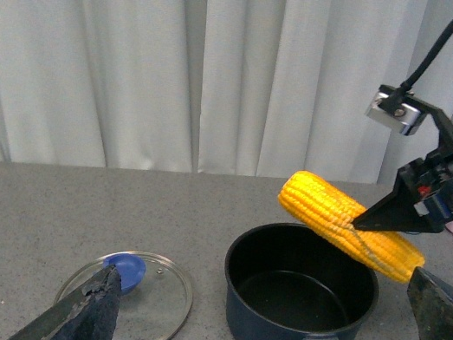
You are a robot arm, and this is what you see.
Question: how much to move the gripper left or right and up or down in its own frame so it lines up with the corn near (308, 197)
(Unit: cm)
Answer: right by 6.7, down by 8.8

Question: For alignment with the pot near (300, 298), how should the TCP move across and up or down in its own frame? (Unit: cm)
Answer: right by 8.3, down by 25.4

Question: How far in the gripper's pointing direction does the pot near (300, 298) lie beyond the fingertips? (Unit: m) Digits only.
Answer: 0.256

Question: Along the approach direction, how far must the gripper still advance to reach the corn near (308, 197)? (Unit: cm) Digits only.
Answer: 22.1

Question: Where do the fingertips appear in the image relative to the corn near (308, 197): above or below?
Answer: below

